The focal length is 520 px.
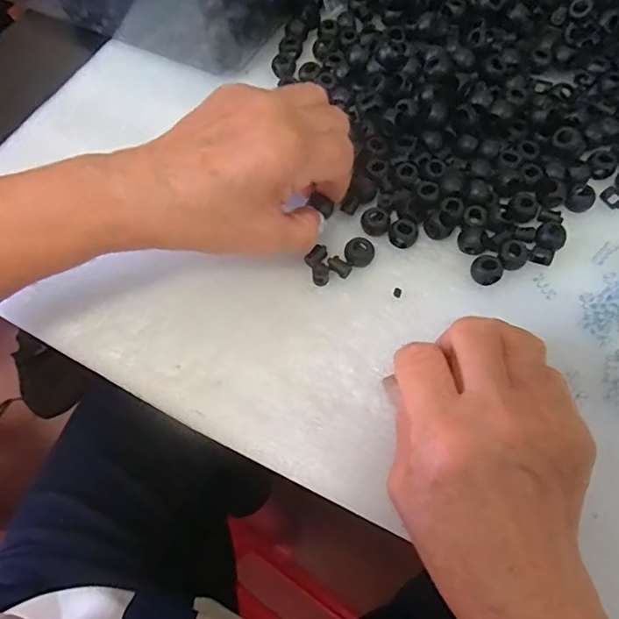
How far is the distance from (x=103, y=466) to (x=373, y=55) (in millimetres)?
423

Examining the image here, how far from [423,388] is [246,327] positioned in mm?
121

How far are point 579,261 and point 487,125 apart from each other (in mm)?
107

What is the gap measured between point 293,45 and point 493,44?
14.1 cm

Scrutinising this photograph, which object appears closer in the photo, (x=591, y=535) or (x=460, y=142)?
(x=591, y=535)

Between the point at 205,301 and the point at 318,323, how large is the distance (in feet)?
0.228

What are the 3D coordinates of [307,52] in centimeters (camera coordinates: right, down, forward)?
(-0.2, -19.1, 38.8)

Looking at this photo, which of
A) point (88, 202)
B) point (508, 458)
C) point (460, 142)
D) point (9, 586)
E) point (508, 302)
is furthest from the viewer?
point (9, 586)

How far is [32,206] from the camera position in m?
0.234

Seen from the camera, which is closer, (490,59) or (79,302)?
(79,302)

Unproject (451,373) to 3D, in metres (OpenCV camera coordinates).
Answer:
(0.061, 0.028, 0.227)

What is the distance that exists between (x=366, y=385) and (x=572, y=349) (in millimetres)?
114

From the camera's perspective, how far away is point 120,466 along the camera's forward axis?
0.496m

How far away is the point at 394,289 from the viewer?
30.7cm

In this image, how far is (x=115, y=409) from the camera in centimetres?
51.1

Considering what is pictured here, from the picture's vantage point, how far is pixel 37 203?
0.235 metres

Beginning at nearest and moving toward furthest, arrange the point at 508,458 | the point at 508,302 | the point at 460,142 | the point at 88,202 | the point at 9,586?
the point at 508,458
the point at 88,202
the point at 508,302
the point at 460,142
the point at 9,586

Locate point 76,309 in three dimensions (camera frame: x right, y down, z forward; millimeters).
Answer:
(-139, 0, 313)

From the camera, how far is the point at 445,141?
0.339m

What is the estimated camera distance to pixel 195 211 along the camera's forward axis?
0.245 metres

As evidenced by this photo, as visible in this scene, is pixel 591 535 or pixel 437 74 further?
pixel 437 74

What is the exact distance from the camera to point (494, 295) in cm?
30.6

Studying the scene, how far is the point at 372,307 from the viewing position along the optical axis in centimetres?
30.6
